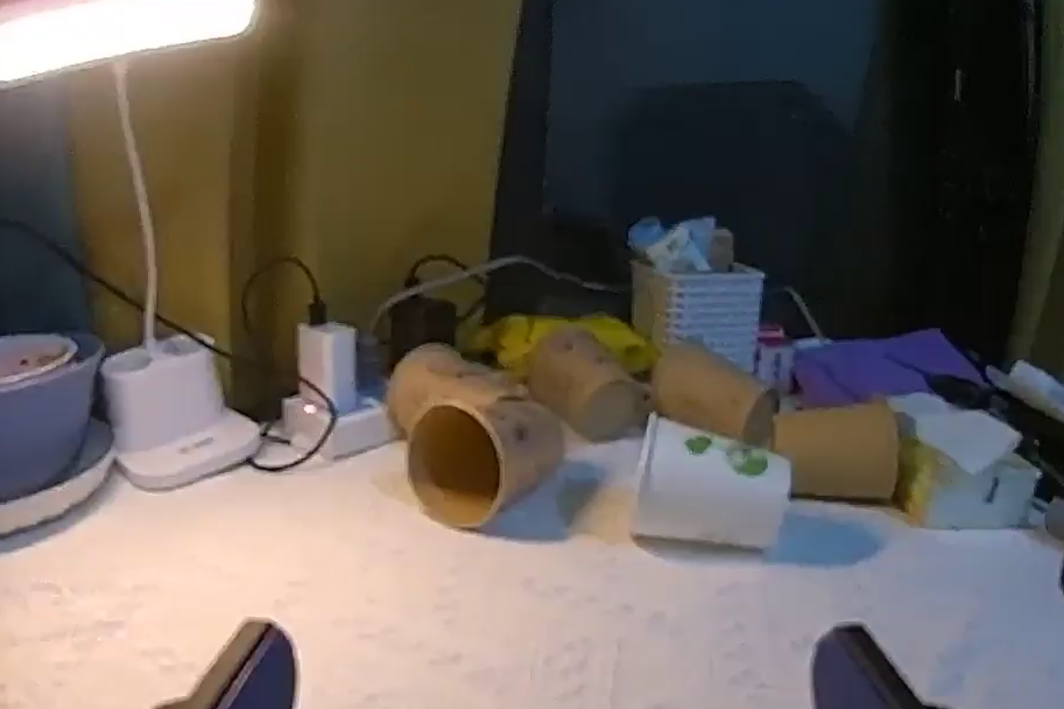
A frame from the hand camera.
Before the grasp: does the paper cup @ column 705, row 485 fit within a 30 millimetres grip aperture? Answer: No.
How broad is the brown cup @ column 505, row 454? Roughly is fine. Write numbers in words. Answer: Ninety-two millimetres.
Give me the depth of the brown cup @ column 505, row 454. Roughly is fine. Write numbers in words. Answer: Three hundred ninety millimetres.
